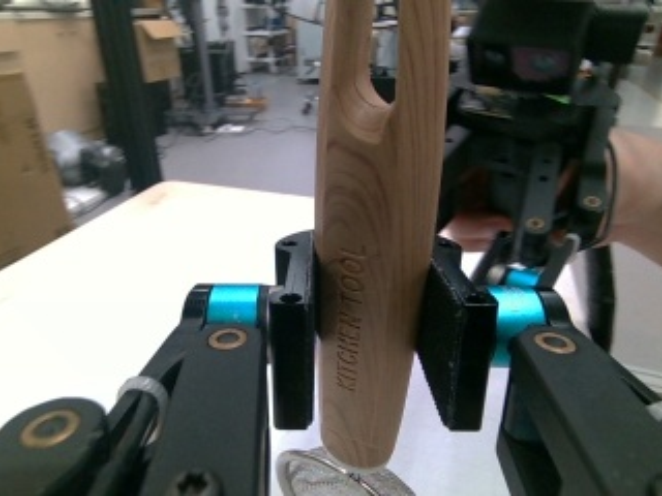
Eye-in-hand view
1. does point (613, 238) exceed 45 cm in distance from the camera
A: Yes B: No
B: No
2. Would you say point (245, 149) is behind point (497, 143), depth-wise, from the camera's view?
A: Yes B: No
A: Yes
3. Is the wooden handle at (379, 207) nearer the camera than point (265, 182), or is it the reverse?
A: the wooden handle at (379, 207) B: point (265, 182)
A: the wooden handle at (379, 207)
